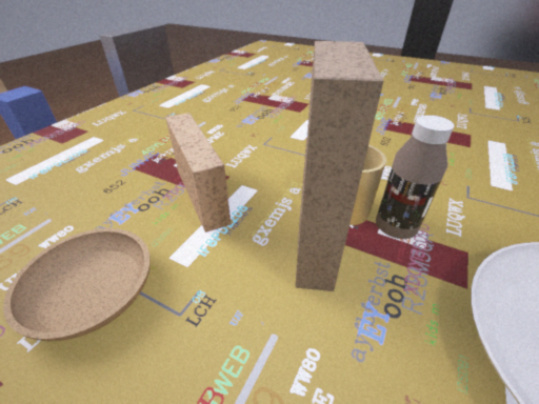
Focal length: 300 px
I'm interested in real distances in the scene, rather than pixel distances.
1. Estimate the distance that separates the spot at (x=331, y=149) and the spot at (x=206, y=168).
roughly 0.14 meters
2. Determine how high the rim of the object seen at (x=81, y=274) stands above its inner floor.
roughly 0.02 meters
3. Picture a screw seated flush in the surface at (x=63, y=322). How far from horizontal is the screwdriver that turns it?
roughly 90°
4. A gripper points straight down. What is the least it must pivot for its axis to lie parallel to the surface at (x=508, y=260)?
roughly 44°
